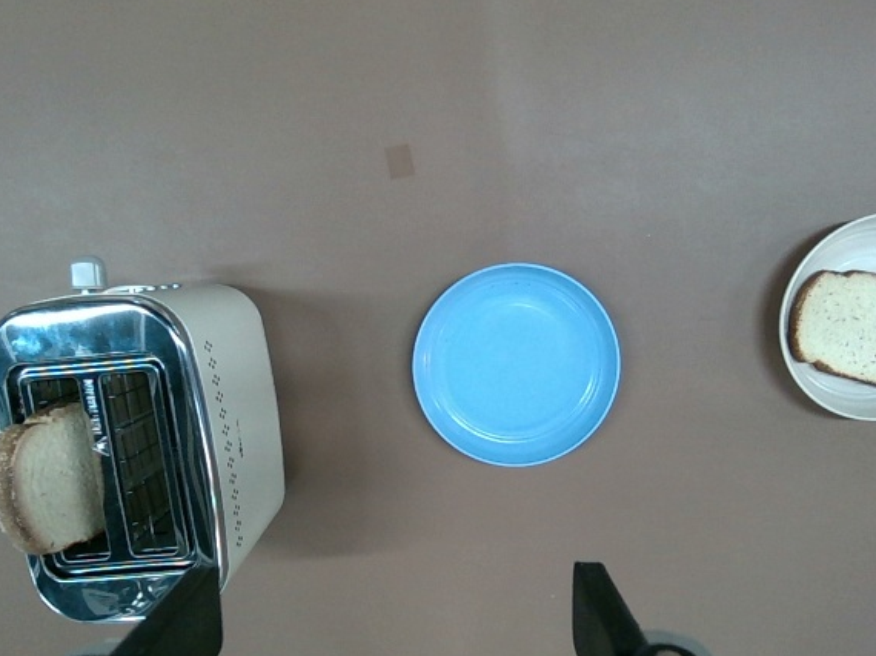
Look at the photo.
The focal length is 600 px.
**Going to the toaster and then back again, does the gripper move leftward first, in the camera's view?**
Yes.

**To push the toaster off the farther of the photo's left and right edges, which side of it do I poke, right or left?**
Left.

